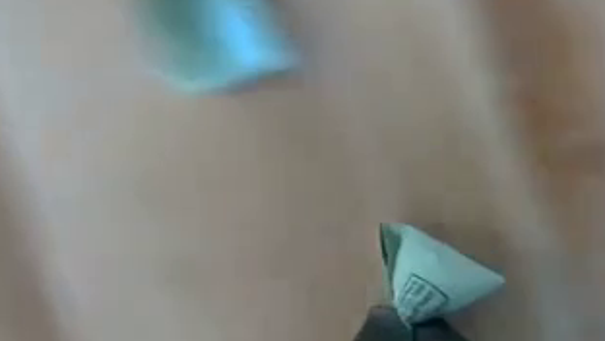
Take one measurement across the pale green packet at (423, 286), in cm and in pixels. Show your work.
Physical size ≈ 1.4 cm
Endpoints: (404, 321), (447, 244)
Size in pixels = √((447 - 404)² + (321 - 244)²) = 88 px
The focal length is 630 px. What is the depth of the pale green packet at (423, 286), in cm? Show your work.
Distance from the camera = focal length · physical size / size in pixels = 630 · 1.4 / 88 = 10.0 cm
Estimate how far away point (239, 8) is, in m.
0.100
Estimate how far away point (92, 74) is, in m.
0.108
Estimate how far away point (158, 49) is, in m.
0.106
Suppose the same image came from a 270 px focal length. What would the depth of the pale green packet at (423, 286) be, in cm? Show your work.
Distance from the camera = focal length · physical size / size in pixels = 270 · 1.4 / 88 = 4.3 cm
